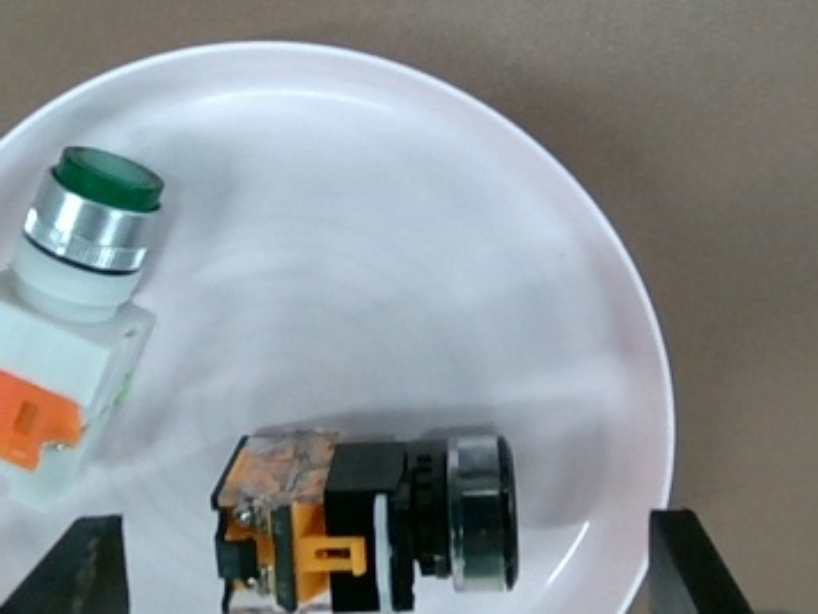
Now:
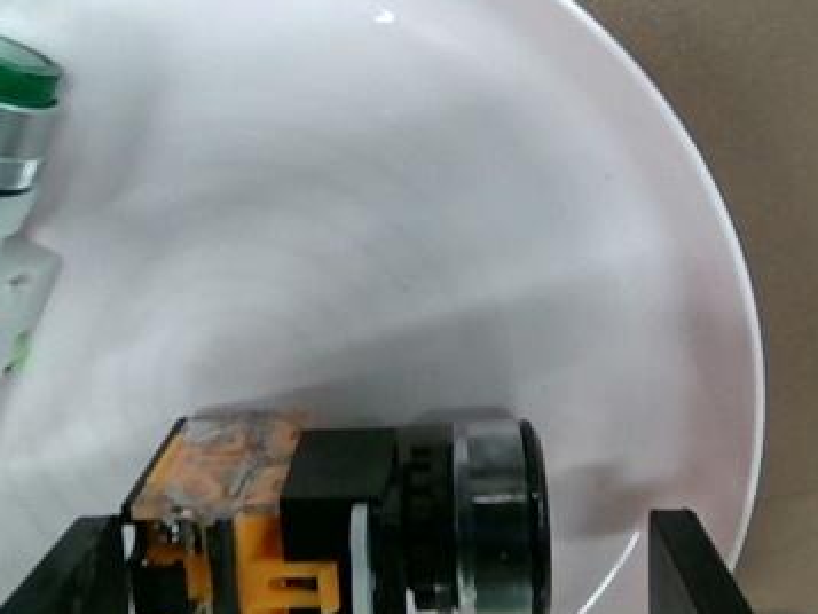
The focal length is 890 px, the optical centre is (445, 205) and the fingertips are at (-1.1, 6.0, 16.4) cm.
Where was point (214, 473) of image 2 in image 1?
[273, 474]
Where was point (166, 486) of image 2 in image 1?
[240, 483]
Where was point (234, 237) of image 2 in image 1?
[285, 300]
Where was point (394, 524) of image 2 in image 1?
[405, 508]
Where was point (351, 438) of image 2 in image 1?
[373, 450]
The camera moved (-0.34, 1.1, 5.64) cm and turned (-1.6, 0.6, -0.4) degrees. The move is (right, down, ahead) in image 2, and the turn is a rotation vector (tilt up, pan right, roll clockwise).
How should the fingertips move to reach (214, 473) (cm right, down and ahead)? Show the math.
In image 1: (273, 474)
Lens distortion: small
With the camera's turn undone = (273, 474) rotated by (1.6, -0.6, 0.4) degrees = (263, 446)
Shift in x = 263 - 214 = 49 px
Pixels from centre = 263 - 445 = -182 px
Depth = (focal length · move right - pixels from centre · move ahead) / shift = (890 · (-0.34) - (-182) · 5.64) / 49 = (-302.6 - (-1026.48)) / 49 = 723.88 / 49 = 14.8 cm
Right of the camera = (x - centre x) · depth / focal length = (214 - 445) · 14.8 / 890 = -3.8 cm
Down from the camera = (y - centre y) · depth / focal length = (473 - 205) · 14.8 / 890 = 4.5 cm
Offset = (right, down, depth) - fingertips = (-3.8, 4.5, 14.8) - (-1.1, 6.0, 16.4) = (-2.7, -1.5, -1.6) cm
Between the fingers? maybe
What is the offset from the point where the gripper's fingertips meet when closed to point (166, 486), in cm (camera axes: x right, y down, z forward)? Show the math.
In image 1: (240, 483)
Lens distortion: small
With the camera's turn undone = (240, 483) rotated by (1.6, -0.6, 0.4) degrees = (230, 455)
Shift in x = 230 - 166 = 64 px
Pixels from centre = 230 - 445 = -215 px
Depth = (focal length · move right - pixels from centre · move ahead) / shift = (890 · (-0.34) - (-215) · 5.64) / 64 = (-302.6 - (-1212.6)) / 64 = 910 / 64 = 14.2 cm
Right of the camera = (x - centre x) · depth / focal length = (166 - 445) · 14.2 / 890 = -4.5 cm
Down from the camera = (y - centre y) · depth / focal length = (486 - 205) · 14.2 / 890 = 4.5 cm
Offset = (right, down, depth) - fingertips = (-4.5, 4.5, 14.2) - (-1.1, 6.0, 16.4) = (-3.4, -1.5, -2.2) cm
Between the fingers? maybe
